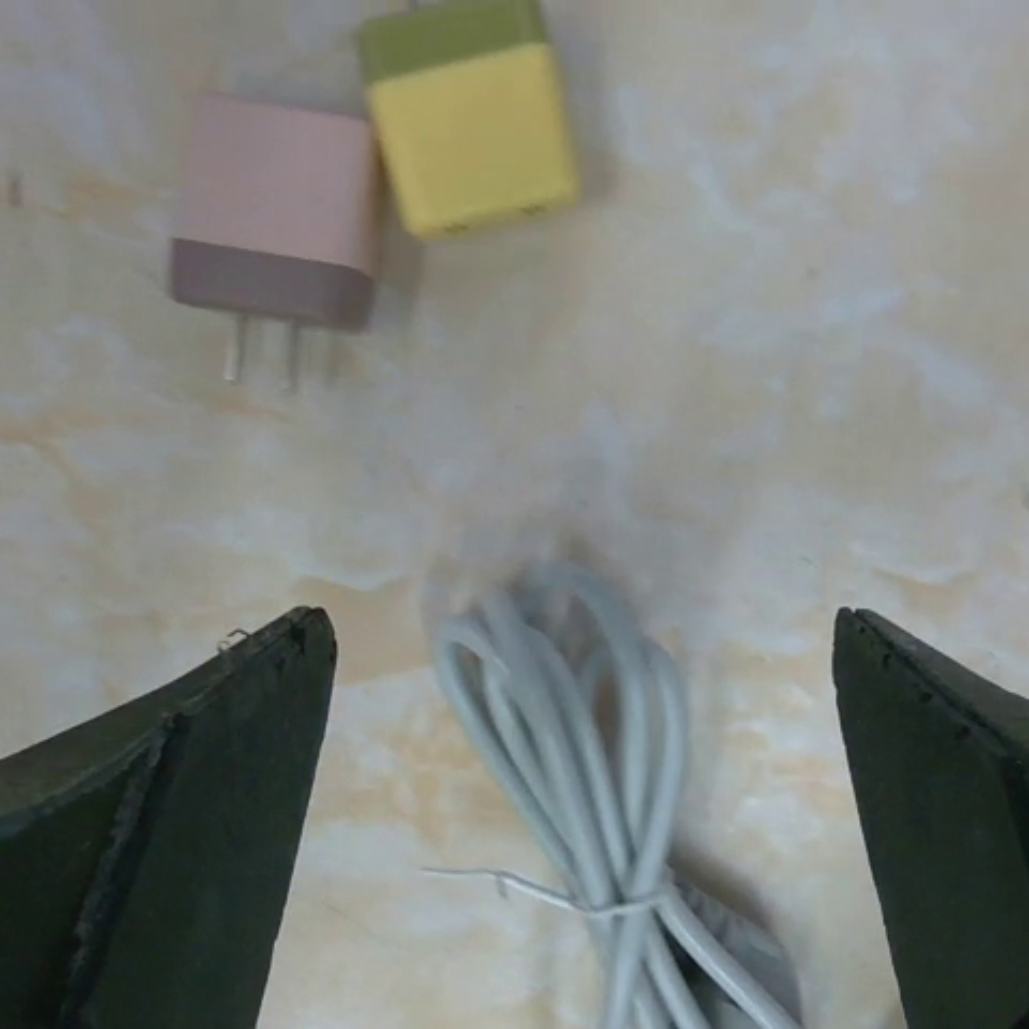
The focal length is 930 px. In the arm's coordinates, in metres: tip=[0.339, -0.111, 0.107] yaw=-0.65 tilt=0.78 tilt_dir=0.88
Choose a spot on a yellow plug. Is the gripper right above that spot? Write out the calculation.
Yellow plug: at (461, 73)
Spot straight below the gripper: (568, 564)
Gap right in the picture ≈ -0.023 m
Gap up in the picture ≈ 0.108 m
Picture right, in the arm's axes = (cos(yaw), sin(yaw)) = (cos(-0.65), sin(-0.65)) = (0.796, -0.605)
Picture up, in the arm's axes = (-sin(yaw), cos(yaw)) = (0.605, 0.796)
Move = gap right × picture right + gap up × picture up = -0.023 × (0.796, -0.605) + 0.108 × (0.605, 0.796) = (0.047, 0.100) m
Goal = tip + move = (0.339, -0.111) + (0.047, 0.100) = (0.386, -0.011) m
Distance to move = √(0.047² + 0.100²) = 0.110 m
Lined up (within 0.02 m)? 0.110 ≥ 0.02, so no
